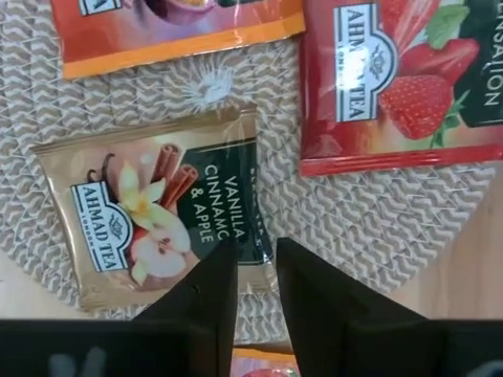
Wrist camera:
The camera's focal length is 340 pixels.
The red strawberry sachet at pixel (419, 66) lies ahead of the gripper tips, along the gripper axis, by 11 mm.
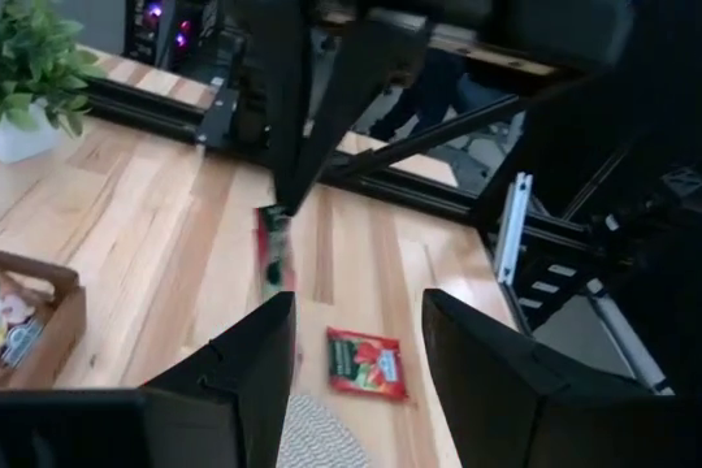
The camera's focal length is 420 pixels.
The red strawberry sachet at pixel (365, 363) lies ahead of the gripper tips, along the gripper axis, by 223 mm.
